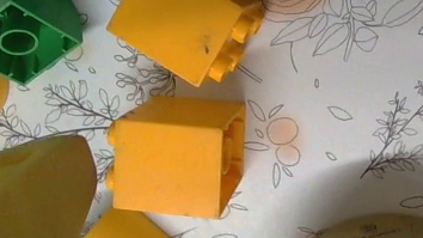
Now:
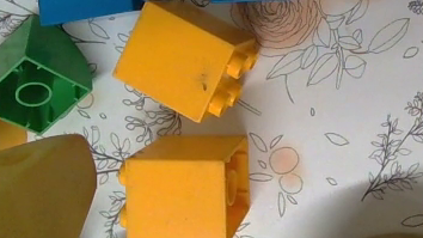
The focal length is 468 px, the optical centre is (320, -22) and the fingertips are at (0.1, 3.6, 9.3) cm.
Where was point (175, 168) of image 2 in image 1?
[169, 133]
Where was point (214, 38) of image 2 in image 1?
out of view
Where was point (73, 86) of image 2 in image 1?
[62, 37]
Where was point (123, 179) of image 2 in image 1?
[112, 140]
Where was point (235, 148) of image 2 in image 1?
[234, 116]
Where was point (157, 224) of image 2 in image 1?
[146, 188]
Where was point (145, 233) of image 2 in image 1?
[133, 197]
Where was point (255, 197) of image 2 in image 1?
[248, 167]
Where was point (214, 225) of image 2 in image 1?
[207, 194]
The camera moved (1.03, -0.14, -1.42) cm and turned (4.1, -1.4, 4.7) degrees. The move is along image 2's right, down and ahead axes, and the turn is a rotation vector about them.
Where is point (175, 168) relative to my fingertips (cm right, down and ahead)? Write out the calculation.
Same point in image 1: (169, 133)
Lens distortion: small
Without the rotation = (169, 133) rotated by (-4.1, 1.4, -4.7) degrees = (192, 182)
Parallax in x = 192 − 175 = 17 px
Pixels from centre = 192 − 320 = -128 px
Depth = (focal length × move right − pixels from centre × move ahead) / parallax = (468 × 1.03 − (-128) × (-1.42)) / 17 = (482.04 − 181.76) / 17 = 300.28 / 17 = 17.7 cm
Right of the camera = (x − centre x) × depth / focal length = (175 − 320) × 17.7 / 468 = -5.5 cm
Down from the camera = (y − centre y) × depth / focal length = (168 − (-22)) × 17.7 / 468 = 7.2 cm
Offset = (right, down, depth) − fingertips = (-5.5, 7.2, 17.7) − (0.1, 3.6, 9.3) = (-5.6, 3.6, 8.4) cm
Between the fingers? no
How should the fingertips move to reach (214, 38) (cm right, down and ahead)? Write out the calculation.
Same point in image 1: out of view, so can't triangulate
Depth by eye ≈ 17.0 cm
Right of the camera = (x − centre x) × depth / focal length = (214 − 320) × 17.0 / 468 = -3.9 cm
Down from the camera = (y − centre y) × depth / focal length = (38 − (-22)) × 17.0 / 468 = 2.2 cm
Offset = (right, down, depth) − fingertips = (-3.9, 2.2, 17.0) − (0.1, 3.6, 9.3) = (-4.0, -1.4, 7.7) cm
Between the fingers? no
